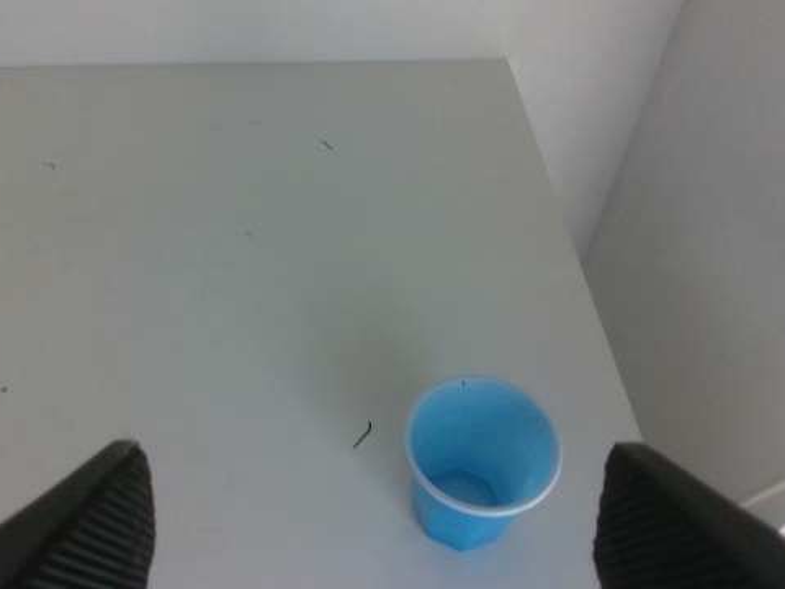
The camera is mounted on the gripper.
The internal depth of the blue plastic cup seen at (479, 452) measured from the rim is 7.2 cm.
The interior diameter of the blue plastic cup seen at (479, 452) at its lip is 6.2 cm.
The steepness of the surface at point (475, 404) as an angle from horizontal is 81 deg.
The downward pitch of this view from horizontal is 50 deg.
